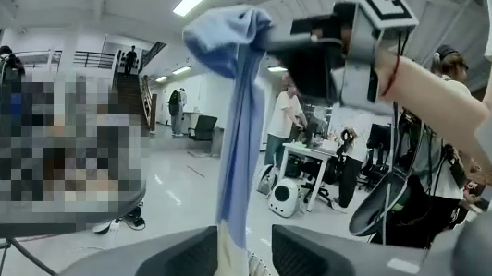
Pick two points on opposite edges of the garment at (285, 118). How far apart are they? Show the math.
Physical size ~ 70.8 cm
Edge pixels: (279, 136), (293, 96)
Size in pixels = sqrt((293 - 279)**2 + (136 - 96)**2) = 42 px
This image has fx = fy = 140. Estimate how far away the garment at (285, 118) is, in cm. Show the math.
Depth = focal length * physical size / size in pixels = 140 * 70.8 / 42 = 236.0 cm
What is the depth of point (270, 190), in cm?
186.3
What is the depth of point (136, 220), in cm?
96.0
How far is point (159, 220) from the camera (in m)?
1.091
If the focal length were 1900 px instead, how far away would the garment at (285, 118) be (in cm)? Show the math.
Depth = focal length * physical size / size in pixels = 1900 * 70.8 / 42 = 3202.9 cm
